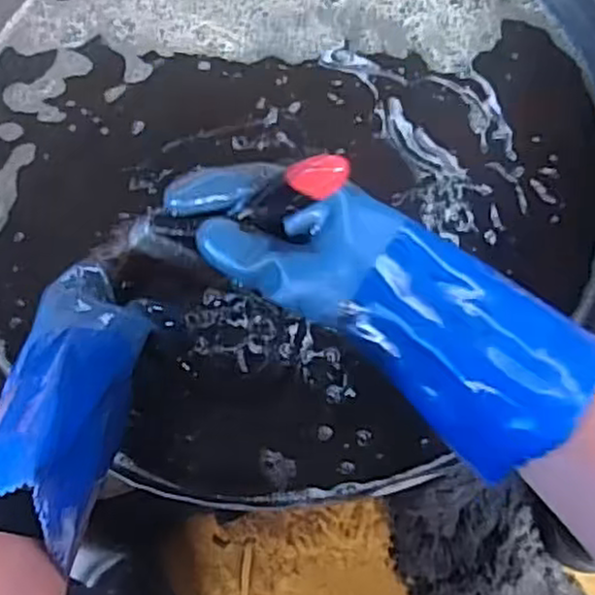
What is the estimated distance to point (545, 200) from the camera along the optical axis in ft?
1.971

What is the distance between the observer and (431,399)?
0.371m

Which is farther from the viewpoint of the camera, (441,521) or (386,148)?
(441,521)

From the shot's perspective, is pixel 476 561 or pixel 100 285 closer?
pixel 100 285

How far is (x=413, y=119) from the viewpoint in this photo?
1.993 feet

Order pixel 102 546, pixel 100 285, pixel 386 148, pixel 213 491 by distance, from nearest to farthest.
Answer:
pixel 100 285 < pixel 213 491 < pixel 386 148 < pixel 102 546

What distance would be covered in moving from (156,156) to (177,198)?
0.195 meters

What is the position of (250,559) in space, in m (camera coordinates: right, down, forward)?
(-0.051, 0.280, 0.794)

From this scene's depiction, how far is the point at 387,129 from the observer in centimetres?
60.2

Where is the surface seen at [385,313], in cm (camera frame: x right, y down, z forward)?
(4.5, 0.7, 36.8)

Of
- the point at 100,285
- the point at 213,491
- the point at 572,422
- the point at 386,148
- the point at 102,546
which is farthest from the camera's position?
the point at 102,546

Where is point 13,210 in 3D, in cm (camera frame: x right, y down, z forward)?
(-22.8, -7.0, 56.0)

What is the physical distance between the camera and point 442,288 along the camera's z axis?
0.372 m

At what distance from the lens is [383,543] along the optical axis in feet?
2.651

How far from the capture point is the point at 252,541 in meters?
0.797

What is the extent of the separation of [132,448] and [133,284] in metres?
0.136

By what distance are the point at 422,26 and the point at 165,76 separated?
23.4 cm

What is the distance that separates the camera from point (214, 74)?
1.967ft

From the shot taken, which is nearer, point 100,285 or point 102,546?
point 100,285

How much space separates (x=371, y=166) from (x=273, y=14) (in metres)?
0.169

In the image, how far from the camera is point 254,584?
0.790 metres

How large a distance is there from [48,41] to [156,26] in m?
0.095

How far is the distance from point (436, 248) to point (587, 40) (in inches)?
13.56
